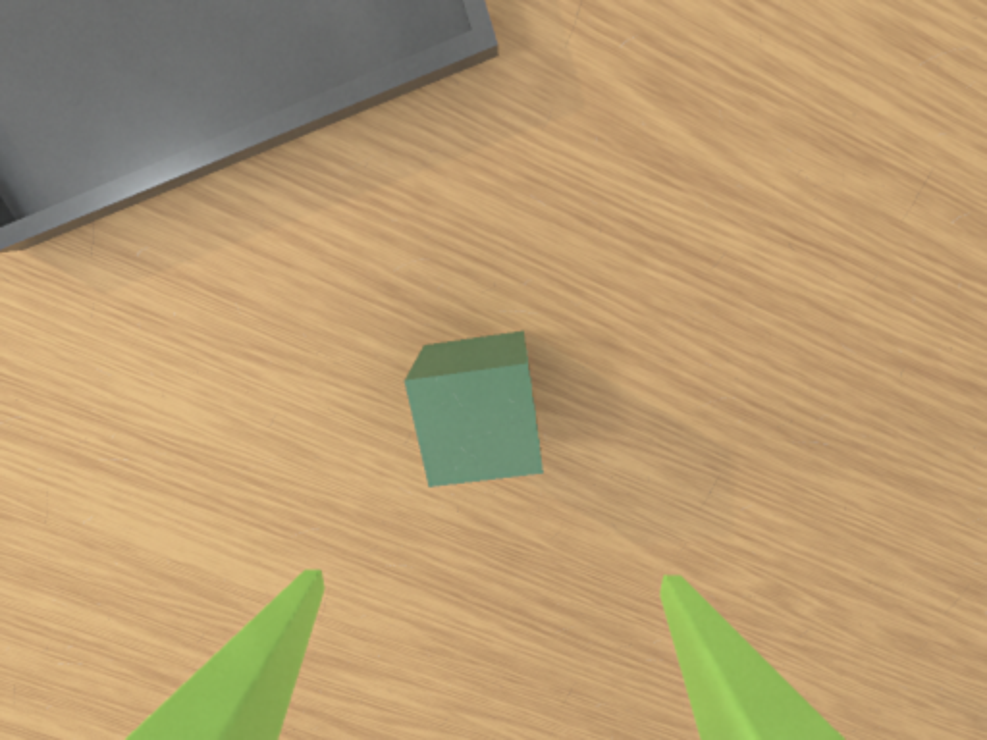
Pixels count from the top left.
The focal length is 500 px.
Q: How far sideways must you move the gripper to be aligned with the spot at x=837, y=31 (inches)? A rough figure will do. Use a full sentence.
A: Seen from the wrist camera, the spot at x=837, y=31 is offset from the fingertips by 5 in right.
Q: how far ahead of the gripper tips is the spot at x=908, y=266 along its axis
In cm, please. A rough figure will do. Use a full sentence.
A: In the gripper's forward direction, the gap from the tips to the spot at x=908, y=266 measures 14 cm.
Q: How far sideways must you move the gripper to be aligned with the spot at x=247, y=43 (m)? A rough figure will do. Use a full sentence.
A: The left-right offset of the spot at x=247, y=43 with respect to the end effector is 0.10 m left.
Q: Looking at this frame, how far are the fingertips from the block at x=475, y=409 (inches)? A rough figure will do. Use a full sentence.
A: The gap between the jaw tips and the block at x=475, y=409 is about 3 in.
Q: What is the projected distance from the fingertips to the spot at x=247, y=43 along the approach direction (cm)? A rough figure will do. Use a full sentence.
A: Depth-wise, along the approach, the spot at x=247, y=43 lies in front of the fingers by 15 cm.
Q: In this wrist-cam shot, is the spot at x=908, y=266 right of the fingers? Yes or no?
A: Yes.
